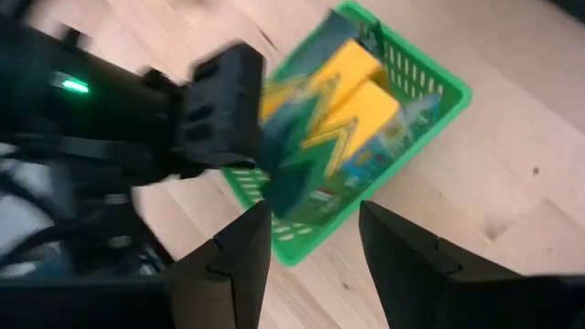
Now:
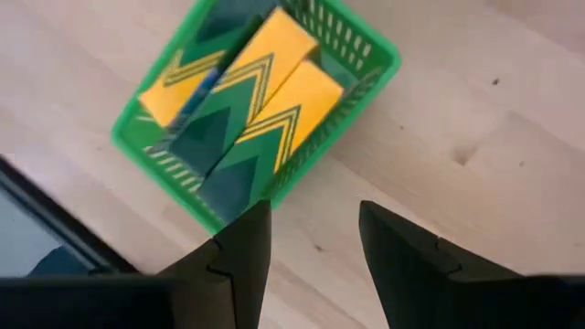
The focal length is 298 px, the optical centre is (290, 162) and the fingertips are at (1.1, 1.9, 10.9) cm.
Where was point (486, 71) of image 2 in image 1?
[528, 160]
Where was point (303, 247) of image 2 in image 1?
[332, 281]
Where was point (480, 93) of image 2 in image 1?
[520, 178]
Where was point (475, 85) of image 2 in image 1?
[517, 170]
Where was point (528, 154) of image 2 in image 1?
[557, 243]
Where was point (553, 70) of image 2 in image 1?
out of view
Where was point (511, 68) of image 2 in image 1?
[551, 161]
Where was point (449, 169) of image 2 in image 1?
[479, 241]
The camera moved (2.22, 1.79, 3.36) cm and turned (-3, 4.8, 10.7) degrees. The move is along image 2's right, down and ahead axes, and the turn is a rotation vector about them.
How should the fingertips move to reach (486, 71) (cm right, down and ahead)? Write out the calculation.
Match in image 1: (528, 160)
Lens distortion: small
Without the rotation = (528, 160) rotated by (3, -4.8, -10.7) degrees = (485, 105)
Disparity in y = 105 - 71 = 34 px
Pixels from centre = 105 - 162 = -57 px
Depth = (focal length * move down - pixels from centre * move ahead) / disparity = (298 * 1.79 - (-57) * 3.36) / 34 = (533.42 - (-191.52)) / 34 = 724.94 / 34 = 21.3 cm
Right of the camera: about 14.2 cm
Down from the camera: about -6.6 cm
Offset = (right, down, depth) - fingertips = (14.2, -6.6, 21.3) - (1.1, 1.9, 10.9) = (13.1, -8.5, 10.4) cm
Between the fingers? no
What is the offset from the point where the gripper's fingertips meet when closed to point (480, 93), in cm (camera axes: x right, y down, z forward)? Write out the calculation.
Match in image 1: (520, 178)
Lens distortion: small
Without the rotation = (520, 178) rotated by (3, -4.8, -10.7) degrees = (481, 124)
Disparity in y = 124 - 93 = 31 px
Pixels from centre = 124 - 162 = -38 px
Depth = (focal length * move down - pixels from centre * move ahead) / disparity = (298 * 1.79 - (-38) * 3.36) / 31 = (533.42 - (-127.68)) / 31 = 661.1 / 31 = 21.3 cm
Right of the camera = (x - centre x) * depth / focal length = (480 - 290) * 21.3 / 298 = 13.6 cm
Down from the camera = (y - centre y) * depth / focal length = (93 - 162) * 21.3 / 298 = -4.9 cm
Offset = (right, down, depth) - fingertips = (13.6, -4.9, 21.3) - (1.1, 1.9, 10.9) = (12.5, -6.8, 10.4) cm
Between the fingers? no
